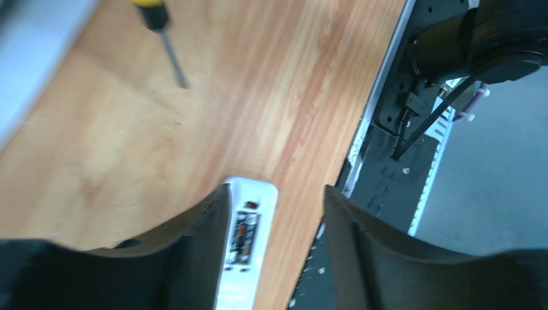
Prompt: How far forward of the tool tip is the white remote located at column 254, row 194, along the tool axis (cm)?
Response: Something like 4.6 centimeters.

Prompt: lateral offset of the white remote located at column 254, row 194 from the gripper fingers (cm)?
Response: Estimate: 2.0 centimeters to the left.

